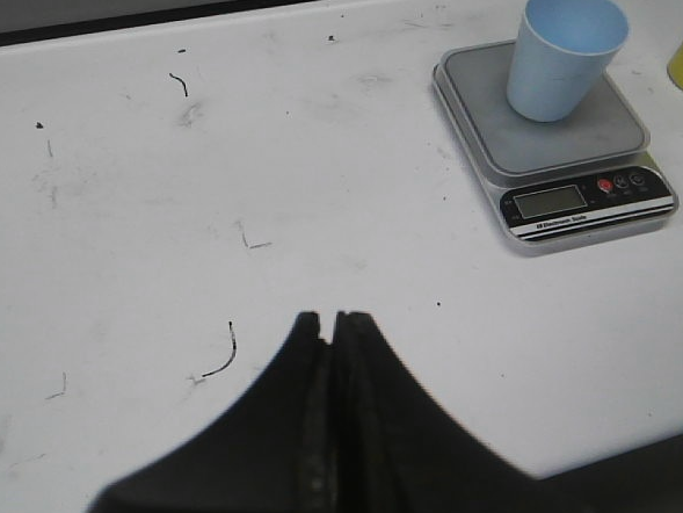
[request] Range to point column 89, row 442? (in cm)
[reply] 36.6 centimetres
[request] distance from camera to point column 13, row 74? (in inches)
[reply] 20.4 inches
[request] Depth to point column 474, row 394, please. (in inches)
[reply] 15.4 inches
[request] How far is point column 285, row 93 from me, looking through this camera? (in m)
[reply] 0.521 metres
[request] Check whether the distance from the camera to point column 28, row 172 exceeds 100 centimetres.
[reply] no
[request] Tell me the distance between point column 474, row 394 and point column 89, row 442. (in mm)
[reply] 250 millimetres
